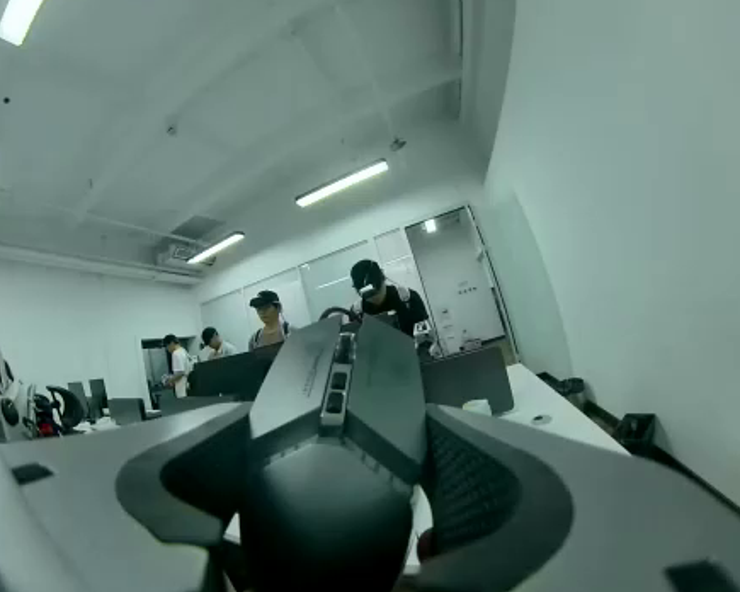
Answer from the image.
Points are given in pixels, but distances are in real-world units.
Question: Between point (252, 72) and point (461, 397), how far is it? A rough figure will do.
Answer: 2.85 m

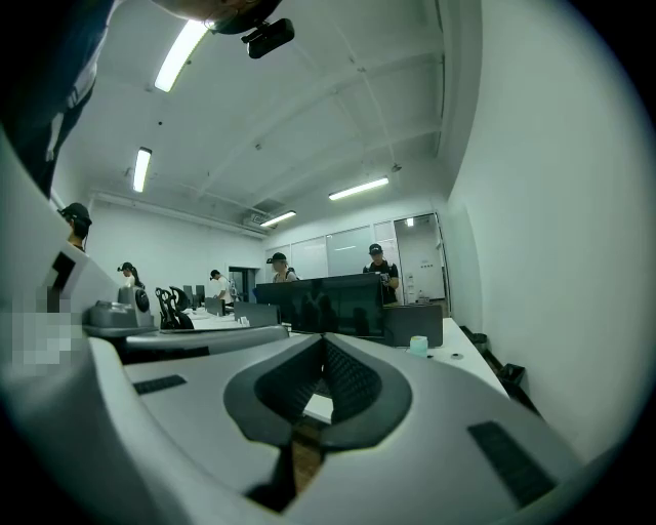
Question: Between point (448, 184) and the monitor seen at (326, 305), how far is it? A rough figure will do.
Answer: 3.33 m

